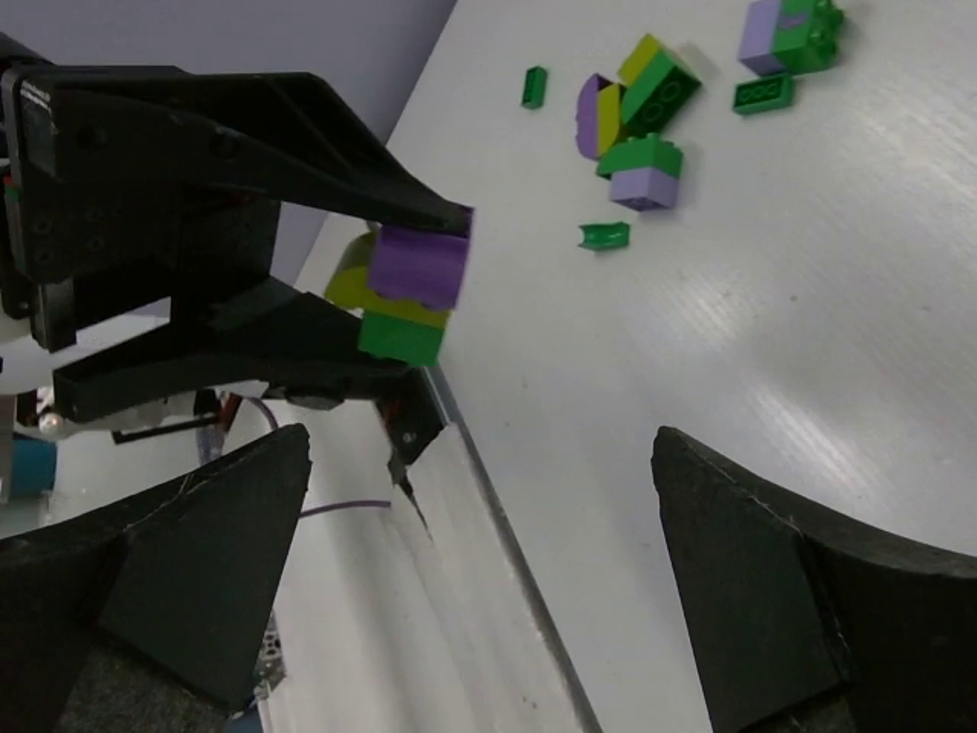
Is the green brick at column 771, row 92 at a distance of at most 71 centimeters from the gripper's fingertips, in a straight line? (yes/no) yes
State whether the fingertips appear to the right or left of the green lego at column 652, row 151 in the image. left
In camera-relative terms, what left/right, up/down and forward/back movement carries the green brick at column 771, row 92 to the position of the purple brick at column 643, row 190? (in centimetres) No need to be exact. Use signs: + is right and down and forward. (-7, +5, +4)
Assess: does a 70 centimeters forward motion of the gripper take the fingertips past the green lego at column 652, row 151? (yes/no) yes
